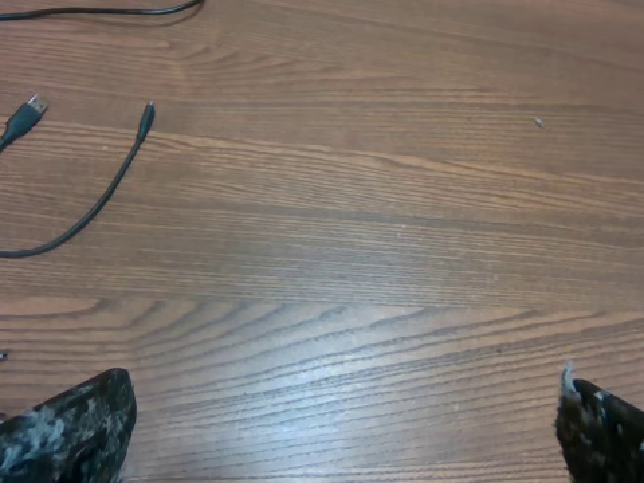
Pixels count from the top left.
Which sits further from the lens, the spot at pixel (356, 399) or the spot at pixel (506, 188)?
spot at pixel (506, 188)
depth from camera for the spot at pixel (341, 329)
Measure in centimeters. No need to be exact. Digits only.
35
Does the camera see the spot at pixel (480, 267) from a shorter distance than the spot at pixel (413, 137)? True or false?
true
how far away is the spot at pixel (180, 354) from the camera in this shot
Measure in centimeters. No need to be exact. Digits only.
32
